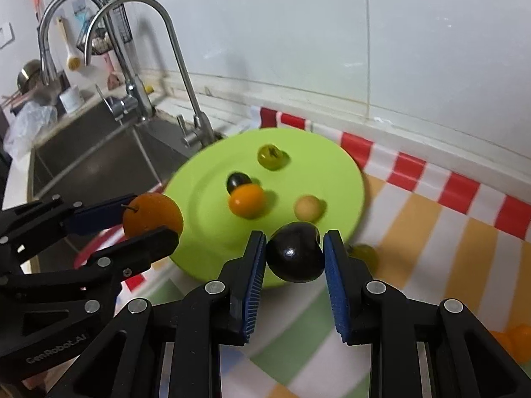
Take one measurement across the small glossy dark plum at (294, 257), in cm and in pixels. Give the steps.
Real size: about 2.9 cm
Edges: (286, 224), (301, 283)
Size in pixels = sqrt((301 - 286)^2 + (283 - 224)^2) = 61 px
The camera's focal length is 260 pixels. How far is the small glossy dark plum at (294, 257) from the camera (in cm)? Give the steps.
Distance from the camera = focal length * real size / size in pixels = 260 * 2.9 / 61 = 12.4 cm
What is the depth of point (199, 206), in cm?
27.9
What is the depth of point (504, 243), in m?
0.193
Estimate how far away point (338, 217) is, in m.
0.235
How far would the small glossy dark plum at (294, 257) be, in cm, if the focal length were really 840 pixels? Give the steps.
Distance from the camera = focal length * real size / size in pixels = 840 * 2.9 / 61 = 39.9 cm
